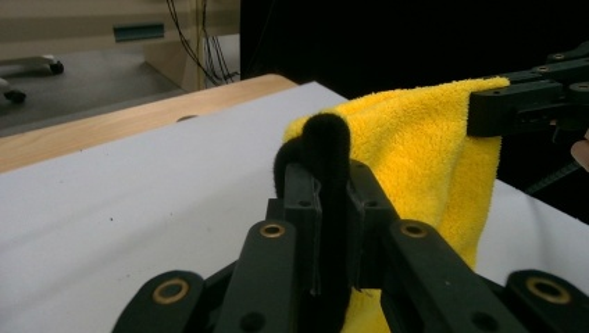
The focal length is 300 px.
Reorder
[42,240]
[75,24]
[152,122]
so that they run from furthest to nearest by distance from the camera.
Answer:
[75,24], [152,122], [42,240]

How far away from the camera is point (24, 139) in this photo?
0.355 metres

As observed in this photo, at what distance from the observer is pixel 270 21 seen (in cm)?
132.5

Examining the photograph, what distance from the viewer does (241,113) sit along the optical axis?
450mm

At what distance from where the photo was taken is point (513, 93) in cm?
14.3

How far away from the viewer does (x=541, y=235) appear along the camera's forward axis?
34.6 cm

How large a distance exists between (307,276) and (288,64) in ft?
4.648

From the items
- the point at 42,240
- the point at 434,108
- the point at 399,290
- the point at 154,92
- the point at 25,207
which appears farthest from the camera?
the point at 154,92

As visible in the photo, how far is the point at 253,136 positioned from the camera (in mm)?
408

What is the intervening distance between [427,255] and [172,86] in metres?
1.898

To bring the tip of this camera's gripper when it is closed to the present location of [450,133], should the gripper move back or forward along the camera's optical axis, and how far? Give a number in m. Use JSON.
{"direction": "forward", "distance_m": 0.038}

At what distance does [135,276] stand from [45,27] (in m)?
1.266

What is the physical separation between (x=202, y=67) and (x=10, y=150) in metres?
1.345

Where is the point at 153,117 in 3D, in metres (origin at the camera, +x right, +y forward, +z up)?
(-0.205, 0.436, 0.072)

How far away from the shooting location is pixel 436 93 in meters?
0.150

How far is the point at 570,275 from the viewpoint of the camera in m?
0.305

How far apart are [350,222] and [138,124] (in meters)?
0.413

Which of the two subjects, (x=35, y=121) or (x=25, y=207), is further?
(x=35, y=121)

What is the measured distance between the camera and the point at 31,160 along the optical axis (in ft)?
1.087

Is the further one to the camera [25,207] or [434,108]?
[25,207]

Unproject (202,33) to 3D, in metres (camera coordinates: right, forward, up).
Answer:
(-0.456, 1.477, 0.654)

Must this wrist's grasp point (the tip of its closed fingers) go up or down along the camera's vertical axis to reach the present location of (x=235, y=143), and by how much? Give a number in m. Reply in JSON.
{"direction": "up", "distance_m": 0.037}

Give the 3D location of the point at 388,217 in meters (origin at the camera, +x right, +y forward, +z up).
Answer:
(0.023, 0.075, -0.013)

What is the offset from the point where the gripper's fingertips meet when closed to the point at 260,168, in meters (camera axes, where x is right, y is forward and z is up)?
(-0.050, 0.245, 0.005)

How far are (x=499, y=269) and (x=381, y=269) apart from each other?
0.293 m

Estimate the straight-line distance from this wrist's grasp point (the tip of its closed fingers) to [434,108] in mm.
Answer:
79

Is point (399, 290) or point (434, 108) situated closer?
point (399, 290)
